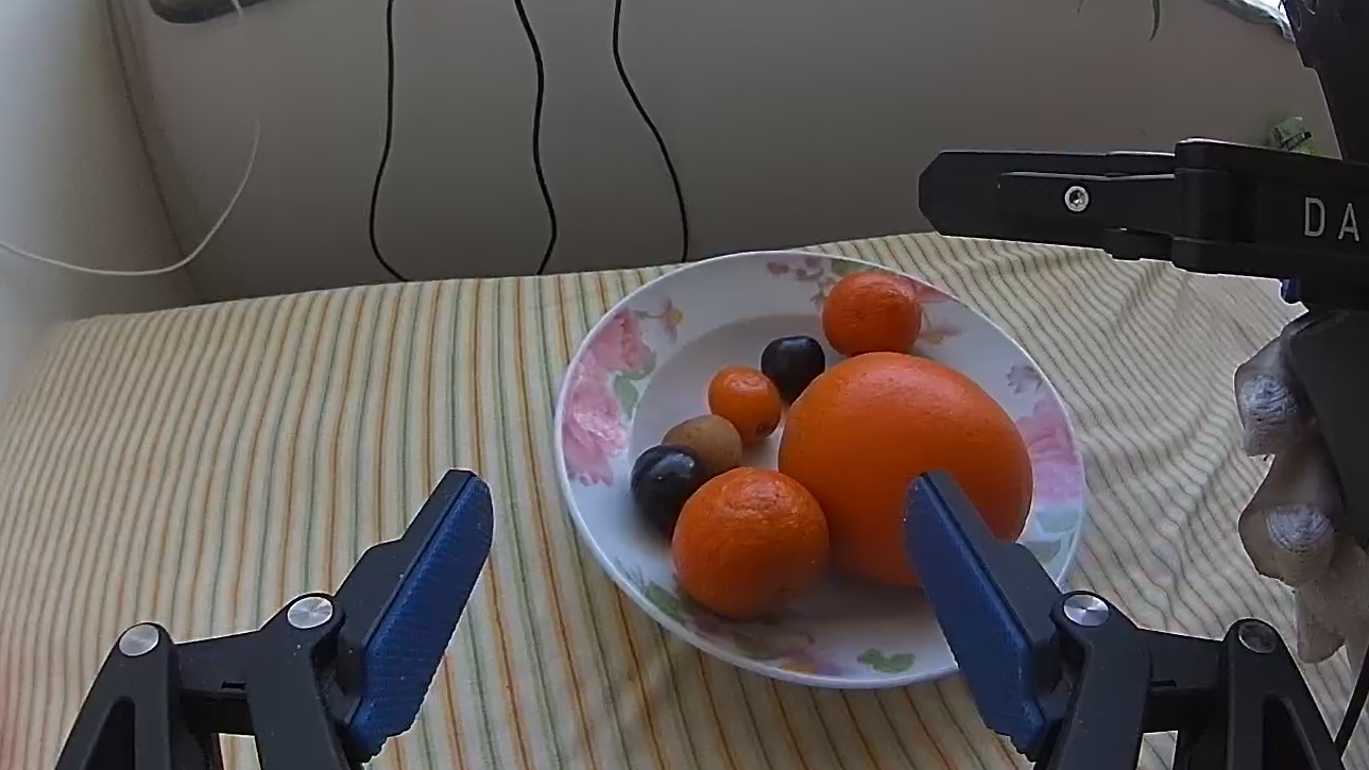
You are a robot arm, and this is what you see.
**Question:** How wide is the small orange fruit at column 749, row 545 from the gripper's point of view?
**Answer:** 38 mm.

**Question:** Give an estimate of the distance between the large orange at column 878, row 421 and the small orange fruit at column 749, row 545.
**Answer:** 47 mm.

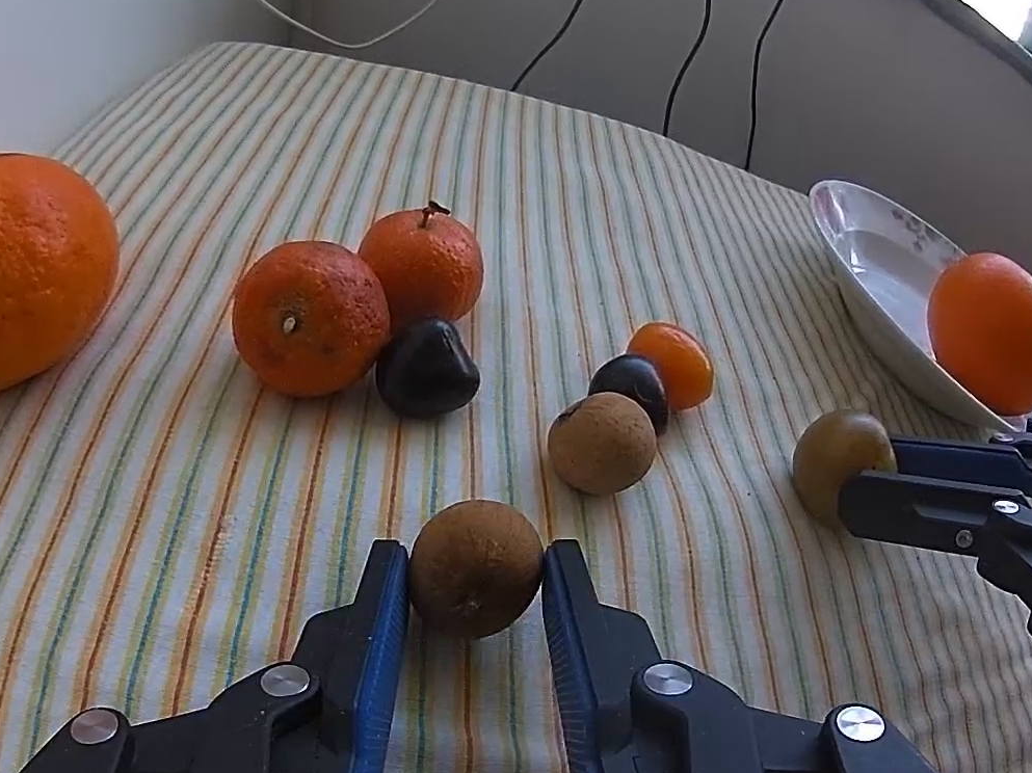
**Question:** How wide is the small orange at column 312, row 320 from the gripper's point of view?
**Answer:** 37 mm.

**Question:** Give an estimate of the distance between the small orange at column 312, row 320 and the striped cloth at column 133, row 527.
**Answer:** 62 mm.

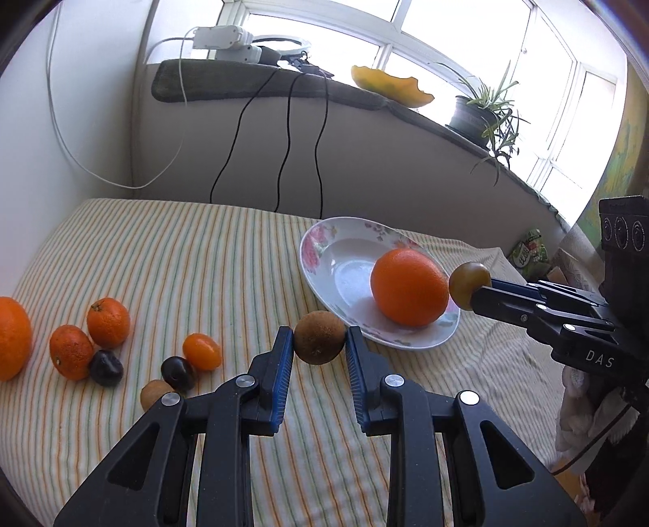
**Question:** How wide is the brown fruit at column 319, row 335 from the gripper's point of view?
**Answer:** 24 mm.

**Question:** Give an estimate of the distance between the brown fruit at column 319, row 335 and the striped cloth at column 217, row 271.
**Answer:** 146 mm.

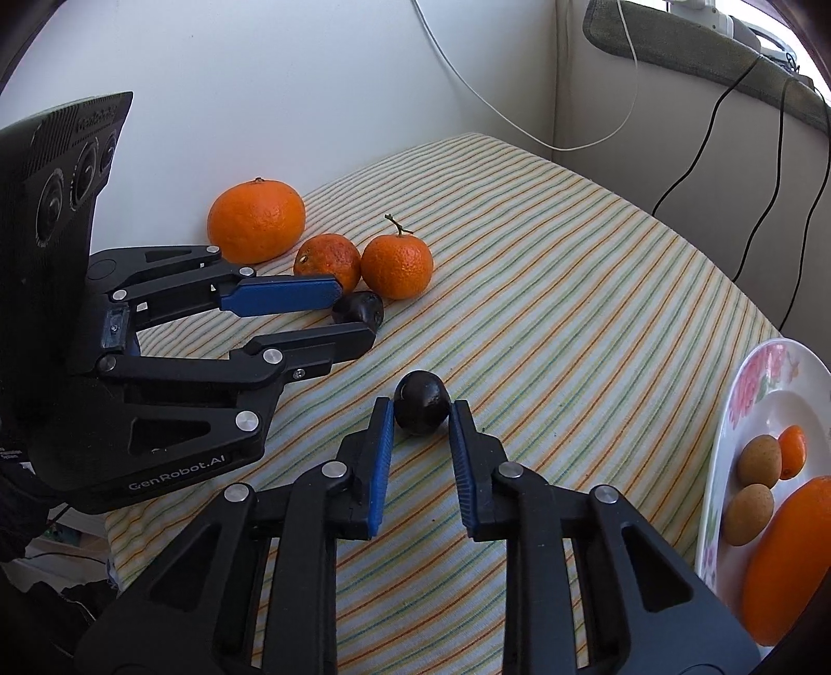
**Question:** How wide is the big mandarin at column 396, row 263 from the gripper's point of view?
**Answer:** 37 mm.

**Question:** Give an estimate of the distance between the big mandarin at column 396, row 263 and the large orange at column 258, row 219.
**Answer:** 101 mm.

